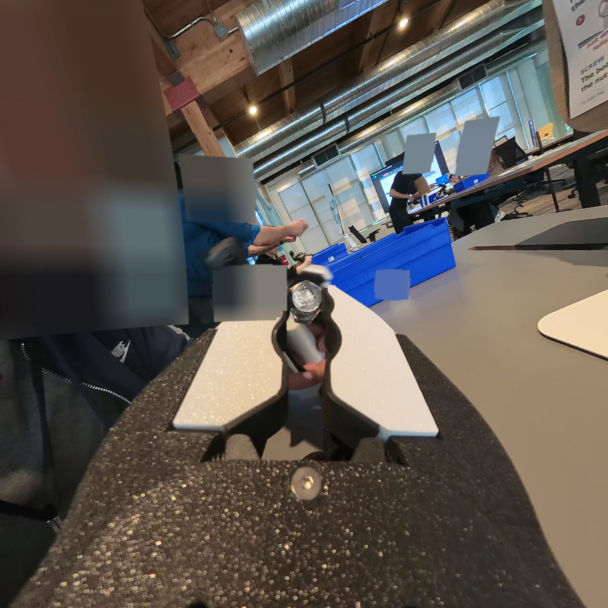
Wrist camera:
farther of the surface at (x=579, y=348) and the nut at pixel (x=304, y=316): The surface at (x=579, y=348).
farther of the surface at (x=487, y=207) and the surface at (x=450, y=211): The surface at (x=450, y=211).
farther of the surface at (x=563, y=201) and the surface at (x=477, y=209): The surface at (x=563, y=201).
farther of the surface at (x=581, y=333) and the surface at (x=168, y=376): The surface at (x=581, y=333).
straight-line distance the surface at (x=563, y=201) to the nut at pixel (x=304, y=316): 16.3ft.
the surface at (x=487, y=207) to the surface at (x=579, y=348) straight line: 10.8ft.
